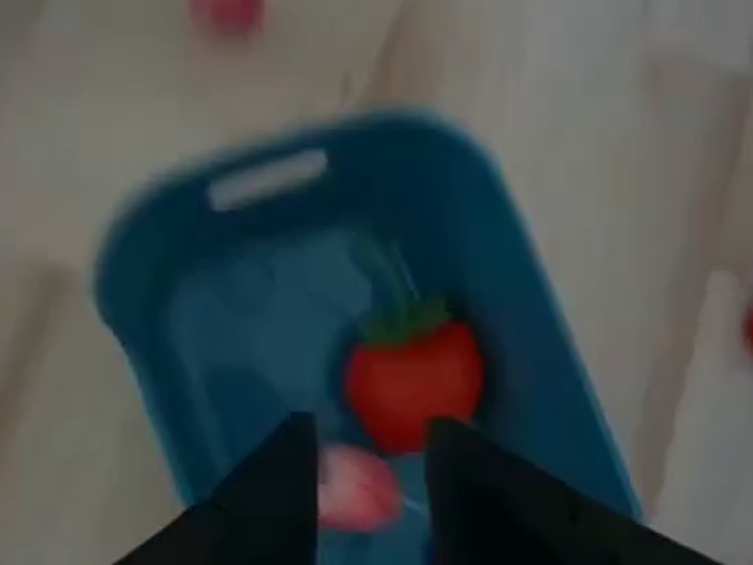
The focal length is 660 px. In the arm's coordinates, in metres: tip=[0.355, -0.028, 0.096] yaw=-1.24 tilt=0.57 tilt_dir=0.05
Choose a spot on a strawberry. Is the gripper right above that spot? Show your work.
Strawberry: pixel (414, 372)
Spot straight below the gripper: (289, 459)
Error right in the picture: about 0.031 m
Error up in the picture: about 0.023 m
Picture right, in the arm's axes = (cos(yaw), sin(yaw)) = (cos(-1.24), sin(-1.24)) = (0.325, -0.946)
Picture up, in the arm's axes = (-sin(yaw), cos(yaw)) = (0.946, 0.325)
Move = error right * picture right + error up * picture up = 0.031 * (0.325, -0.946) + 0.023 * (0.946, 0.325) = (0.032, -0.022) m
Goal = tip + move = (0.355, -0.028) + (0.032, -0.022) = (0.387, -0.050) m
Distance to move = sqrt(0.032^2 + (-0.022)^2) = 0.039 m
Lined up (within 0.02 m)? 0.039 >= 0.02, so no
